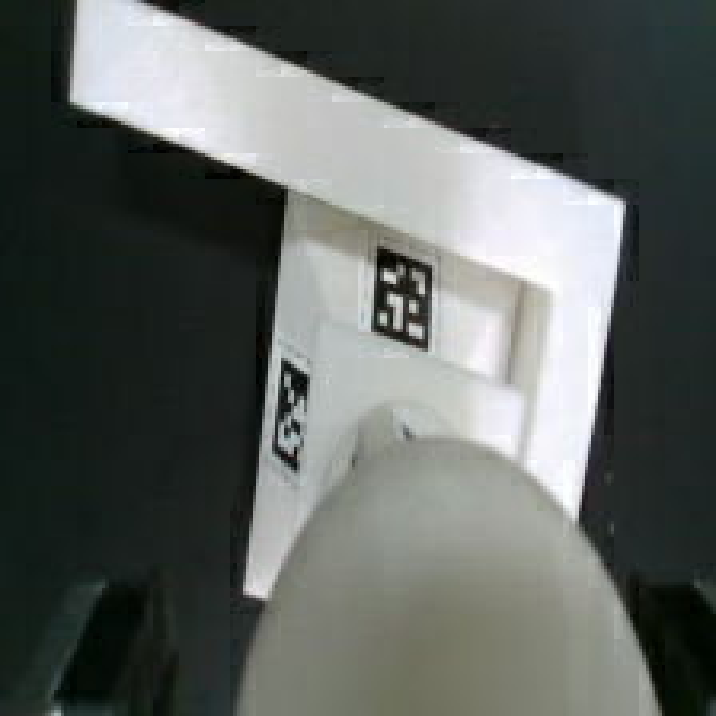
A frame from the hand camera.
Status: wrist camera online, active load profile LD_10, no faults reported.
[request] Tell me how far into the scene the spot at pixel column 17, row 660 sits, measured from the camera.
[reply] around 198 mm
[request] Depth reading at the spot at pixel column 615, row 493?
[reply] around 203 mm
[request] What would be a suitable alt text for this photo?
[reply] A rounded pale object in front of white parts with black-and-white square markers on a dark surface.
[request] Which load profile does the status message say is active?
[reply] The active load profile is LD_10.
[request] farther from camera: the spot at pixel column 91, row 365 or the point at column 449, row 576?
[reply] the spot at pixel column 91, row 365
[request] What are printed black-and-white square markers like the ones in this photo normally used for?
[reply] They help a camera identify objects and track their position.
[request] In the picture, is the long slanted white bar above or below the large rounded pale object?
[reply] Above
